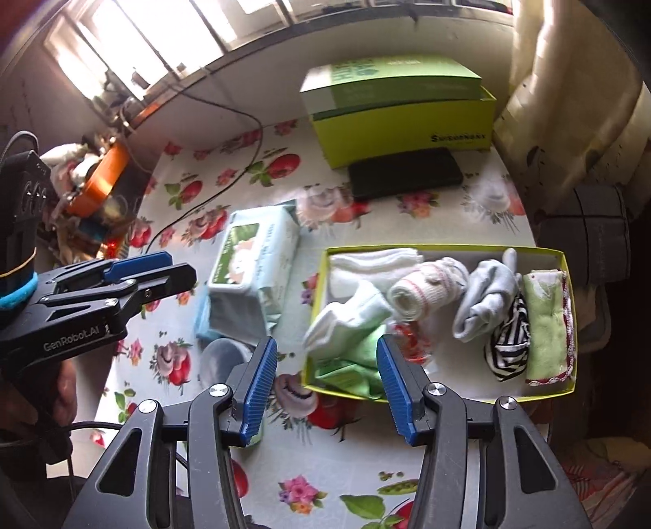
[request] From this vantage point, how far off is the grey sock near (484, 293)?
[reply] around 7.5 in
[request] Range to the red-striped roll near (423, 289)?
[reply] around 7.8 in
[request] Give me the direct distance from the green cloth near (358, 366) to the red-striped roll near (423, 289).
[reply] around 3.5 in
[request] Is the black-and-white striped sock near (509, 346) farther from the camera than the spot at (384, 170)?
[reply] no
[request] How far is the green cloth near (358, 366) from where the picture was taken?
[reply] around 8.3 in
[request] Checking: how far is the spot at (320, 413) from my camera right now?
[reply] around 9.6 in
[request] Tell me how far into the scene the spot at (234, 69) sits, measured from the camera.
[reply] around 13.7 in
